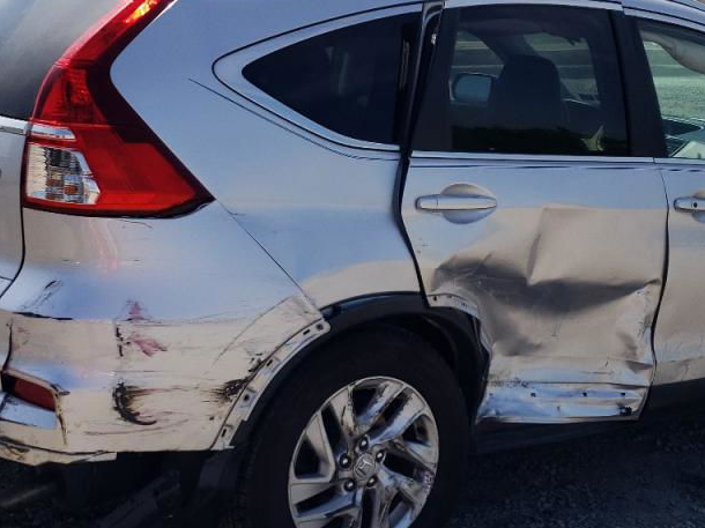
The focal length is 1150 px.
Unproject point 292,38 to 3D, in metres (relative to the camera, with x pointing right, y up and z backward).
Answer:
(-0.16, 0.63, -3.21)

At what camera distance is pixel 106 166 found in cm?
287

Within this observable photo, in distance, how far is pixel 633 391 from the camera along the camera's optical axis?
13.1ft

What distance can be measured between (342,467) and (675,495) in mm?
1702

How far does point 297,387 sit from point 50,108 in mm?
980

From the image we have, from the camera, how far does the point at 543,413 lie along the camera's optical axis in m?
3.78

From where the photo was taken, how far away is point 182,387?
9.66 feet

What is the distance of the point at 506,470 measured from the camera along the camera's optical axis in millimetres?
4530

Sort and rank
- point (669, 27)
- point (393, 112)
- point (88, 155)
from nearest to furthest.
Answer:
point (88, 155)
point (393, 112)
point (669, 27)

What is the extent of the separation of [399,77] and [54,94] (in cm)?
103

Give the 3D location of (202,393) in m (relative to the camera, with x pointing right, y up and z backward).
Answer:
(-0.38, -0.33, -2.98)

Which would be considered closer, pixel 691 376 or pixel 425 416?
pixel 425 416

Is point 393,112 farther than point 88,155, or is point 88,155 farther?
point 393,112

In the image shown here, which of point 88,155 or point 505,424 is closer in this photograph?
point 88,155

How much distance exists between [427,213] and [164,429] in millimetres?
984

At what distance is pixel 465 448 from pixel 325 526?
1.67 ft

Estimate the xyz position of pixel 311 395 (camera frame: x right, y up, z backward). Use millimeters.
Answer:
(-112, -361, -3173)

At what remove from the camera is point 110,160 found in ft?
9.40

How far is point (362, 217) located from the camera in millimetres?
3233

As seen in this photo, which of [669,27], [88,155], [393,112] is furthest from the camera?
[669,27]

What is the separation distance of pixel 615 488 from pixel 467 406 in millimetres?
1118

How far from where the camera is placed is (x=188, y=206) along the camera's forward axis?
2933mm

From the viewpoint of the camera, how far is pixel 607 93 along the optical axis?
12.8 feet
